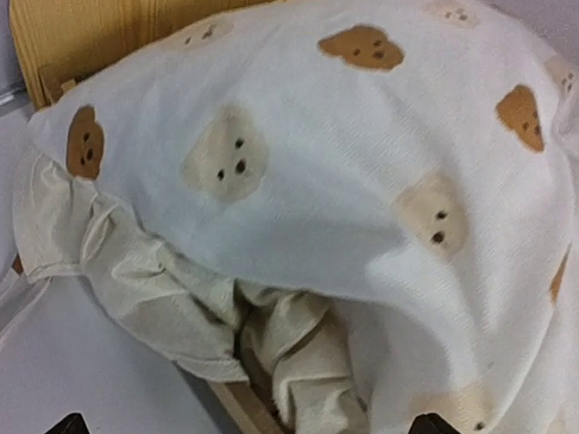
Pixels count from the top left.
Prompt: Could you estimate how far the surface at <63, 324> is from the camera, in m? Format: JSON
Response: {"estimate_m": 0.245}

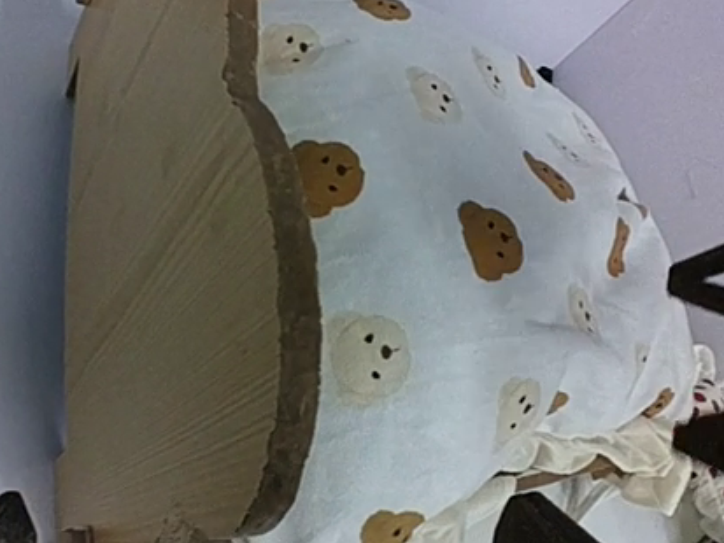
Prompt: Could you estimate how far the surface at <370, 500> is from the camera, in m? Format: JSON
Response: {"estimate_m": 0.230}

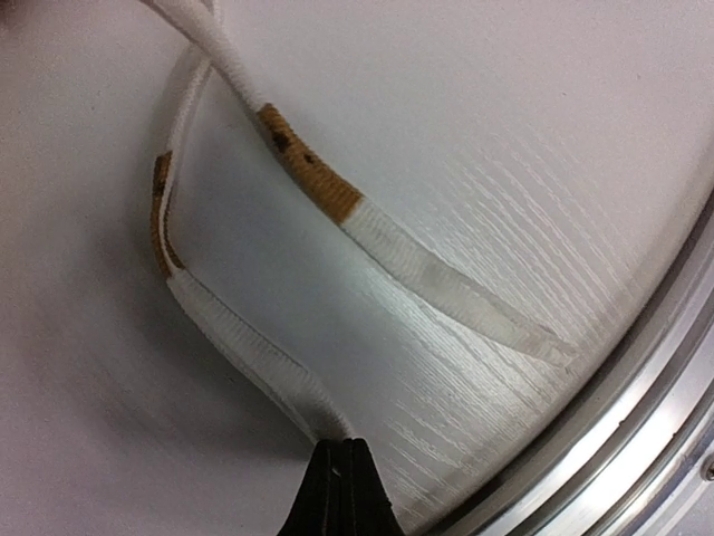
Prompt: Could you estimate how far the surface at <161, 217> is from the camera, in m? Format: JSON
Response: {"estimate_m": 0.092}

